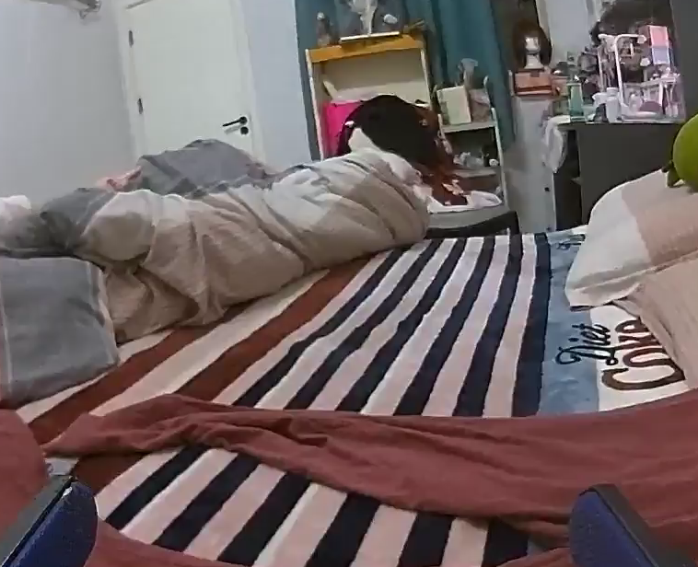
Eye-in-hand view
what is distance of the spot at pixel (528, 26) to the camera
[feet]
9.2 ft from the camera.
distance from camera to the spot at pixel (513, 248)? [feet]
4.3 ft from the camera.
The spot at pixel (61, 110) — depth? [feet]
Somewhere near 9.7 ft.
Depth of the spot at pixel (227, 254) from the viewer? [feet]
It's 3.4 ft away.
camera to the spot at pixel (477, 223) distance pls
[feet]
Somewhere near 6.7 ft.
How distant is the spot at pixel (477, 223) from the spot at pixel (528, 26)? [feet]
My estimate is 5.0 ft.
